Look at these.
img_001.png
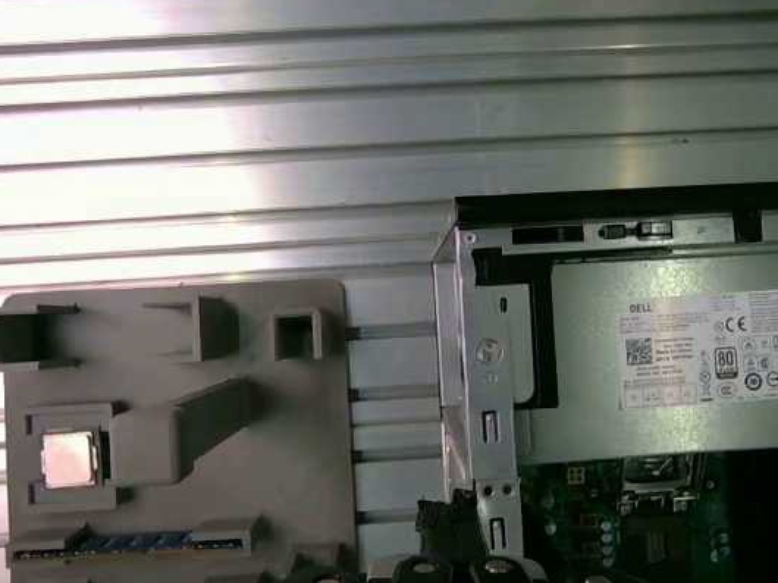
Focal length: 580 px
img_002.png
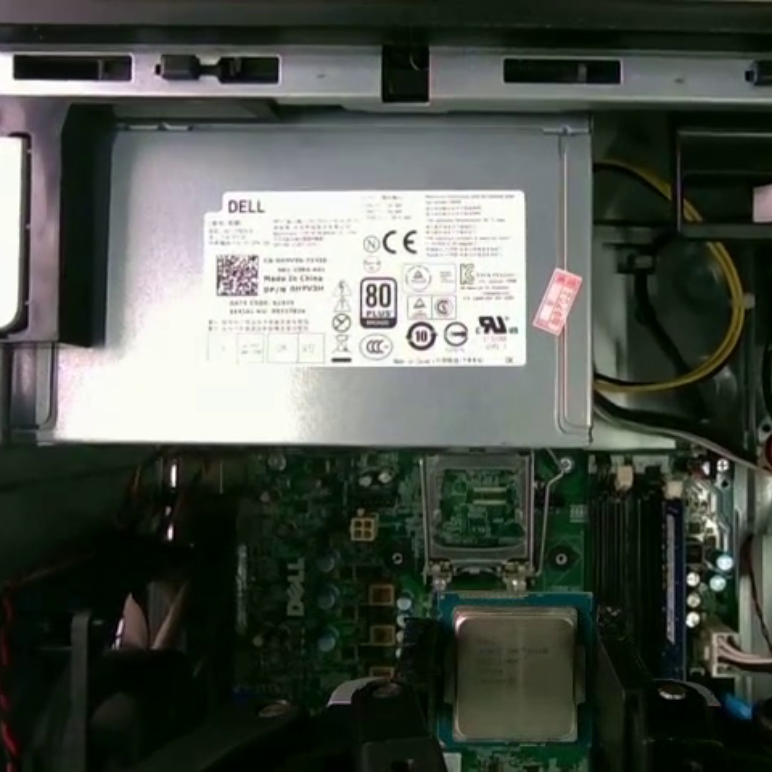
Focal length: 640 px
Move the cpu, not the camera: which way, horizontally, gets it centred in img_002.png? left
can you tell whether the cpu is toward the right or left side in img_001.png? left
